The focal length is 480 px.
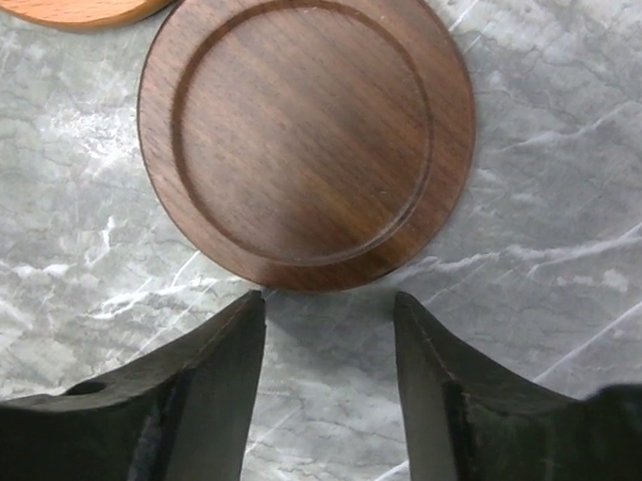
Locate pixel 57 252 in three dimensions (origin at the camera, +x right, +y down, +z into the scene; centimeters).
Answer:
(-8.4, 0.4, 15.6)

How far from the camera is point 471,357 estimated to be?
90mm

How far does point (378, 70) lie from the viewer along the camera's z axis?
121 mm

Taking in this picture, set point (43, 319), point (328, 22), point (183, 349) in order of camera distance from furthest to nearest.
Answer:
1. point (43, 319)
2. point (328, 22)
3. point (183, 349)

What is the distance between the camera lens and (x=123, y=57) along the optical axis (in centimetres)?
13.2

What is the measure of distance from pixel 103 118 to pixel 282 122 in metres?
0.053

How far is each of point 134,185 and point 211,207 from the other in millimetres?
26

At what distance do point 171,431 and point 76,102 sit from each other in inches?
4.11

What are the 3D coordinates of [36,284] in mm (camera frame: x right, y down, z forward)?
(-93, 14, 161)

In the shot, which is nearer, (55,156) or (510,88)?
(510,88)

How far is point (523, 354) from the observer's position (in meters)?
0.150

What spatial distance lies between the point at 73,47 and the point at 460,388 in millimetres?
131

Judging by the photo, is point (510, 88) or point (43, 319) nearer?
point (510, 88)

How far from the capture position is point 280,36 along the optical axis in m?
0.122

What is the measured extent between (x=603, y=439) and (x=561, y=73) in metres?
0.113

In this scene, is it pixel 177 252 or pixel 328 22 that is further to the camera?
pixel 177 252

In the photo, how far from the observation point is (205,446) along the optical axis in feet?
0.296

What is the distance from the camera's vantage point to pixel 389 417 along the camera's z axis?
16.5 centimetres

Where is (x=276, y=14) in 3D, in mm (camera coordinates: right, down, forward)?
(-11, -57, 121)

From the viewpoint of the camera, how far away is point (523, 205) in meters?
0.134

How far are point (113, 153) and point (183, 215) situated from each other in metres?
0.028

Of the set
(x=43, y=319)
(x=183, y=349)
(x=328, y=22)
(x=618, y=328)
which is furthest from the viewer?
(x=43, y=319)

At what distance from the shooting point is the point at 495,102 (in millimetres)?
126
